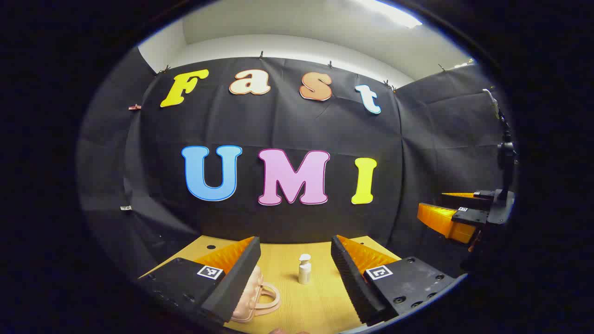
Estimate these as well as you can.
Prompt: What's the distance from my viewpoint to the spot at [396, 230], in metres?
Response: 0.866

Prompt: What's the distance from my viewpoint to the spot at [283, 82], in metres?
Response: 0.761

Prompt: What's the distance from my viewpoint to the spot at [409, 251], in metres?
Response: 0.711

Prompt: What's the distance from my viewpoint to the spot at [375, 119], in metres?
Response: 0.831

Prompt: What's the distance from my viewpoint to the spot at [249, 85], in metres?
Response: 0.729

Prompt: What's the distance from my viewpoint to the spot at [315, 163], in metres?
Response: 0.767

